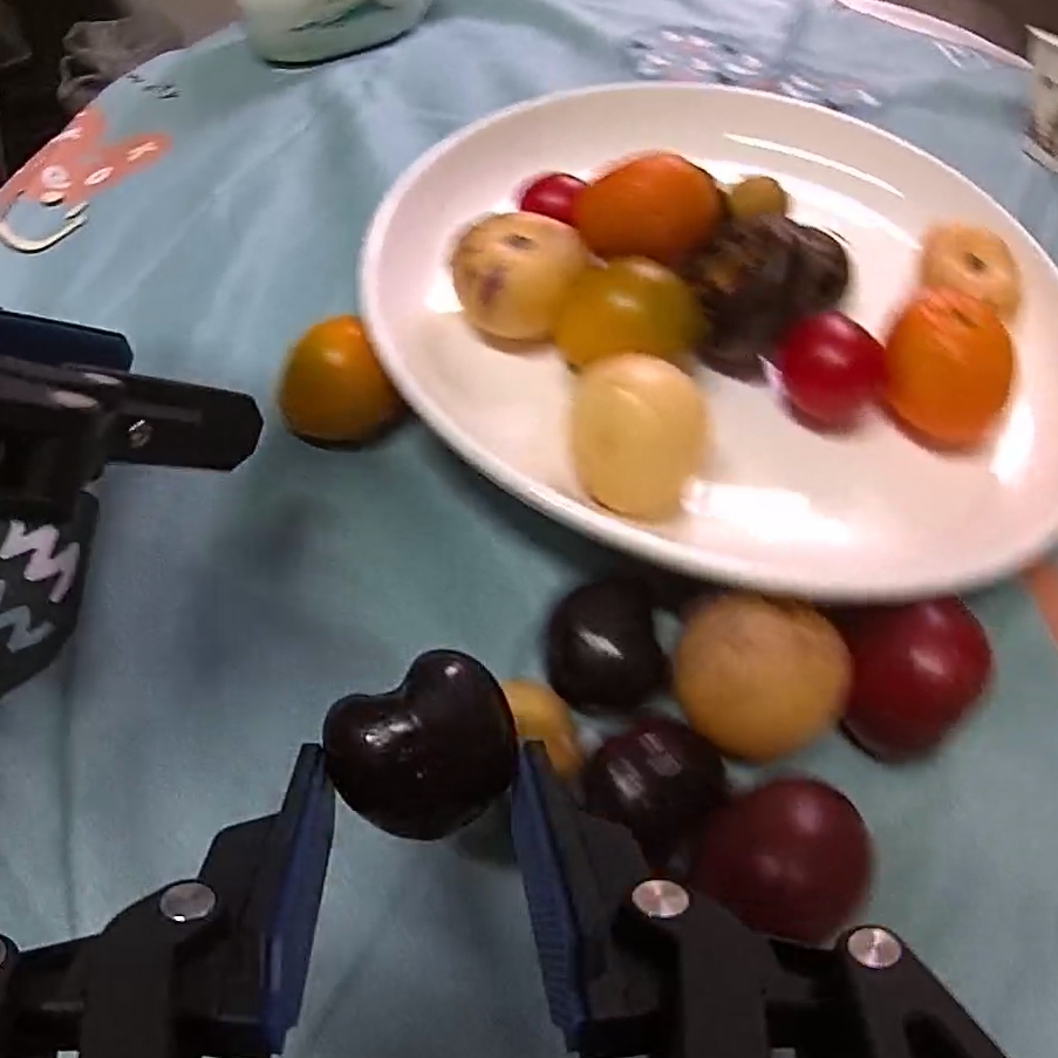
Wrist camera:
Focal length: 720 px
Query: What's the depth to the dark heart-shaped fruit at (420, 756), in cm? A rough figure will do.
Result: 11 cm.
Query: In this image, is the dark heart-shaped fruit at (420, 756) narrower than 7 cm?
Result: Yep.
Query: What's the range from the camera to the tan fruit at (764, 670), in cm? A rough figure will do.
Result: 13 cm.
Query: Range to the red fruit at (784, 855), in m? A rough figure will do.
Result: 0.12 m.
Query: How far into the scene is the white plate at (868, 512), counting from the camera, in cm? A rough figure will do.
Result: 17 cm.
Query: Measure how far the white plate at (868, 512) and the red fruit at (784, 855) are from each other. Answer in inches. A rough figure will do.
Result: 4 in.
